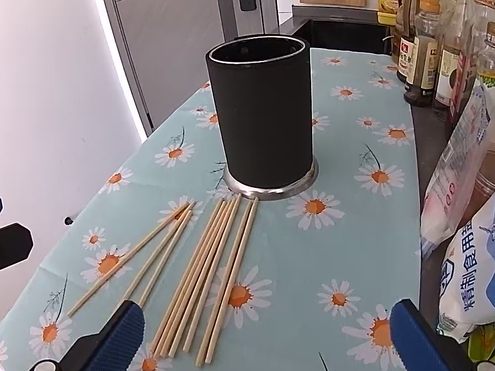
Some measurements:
Give your best guess for how wide the black cup is.
Options: 21.3 centimeters | 10.1 centimeters
10.1 centimeters

Which object has the greater depth, the wooden chopstick at pixel column 160, row 226 or the black cup?
Options: the wooden chopstick | the black cup
the wooden chopstick

